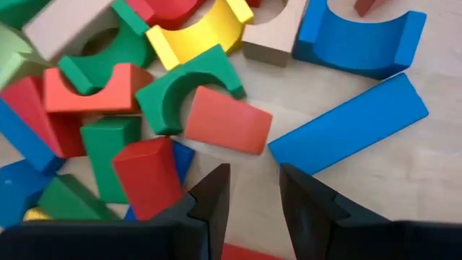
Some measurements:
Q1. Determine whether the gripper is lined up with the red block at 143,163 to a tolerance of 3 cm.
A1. no

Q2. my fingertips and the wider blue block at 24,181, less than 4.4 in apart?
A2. no

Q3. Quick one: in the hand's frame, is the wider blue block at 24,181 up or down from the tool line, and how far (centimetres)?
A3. Go 3.5 cm down.

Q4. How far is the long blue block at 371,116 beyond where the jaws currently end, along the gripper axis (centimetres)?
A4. I'd say 3.5 cm.

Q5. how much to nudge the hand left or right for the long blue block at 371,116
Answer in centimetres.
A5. Should be 7.1 cm right.

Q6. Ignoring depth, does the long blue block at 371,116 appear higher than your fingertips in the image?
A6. Yes.

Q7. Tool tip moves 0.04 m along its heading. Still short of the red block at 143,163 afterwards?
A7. no

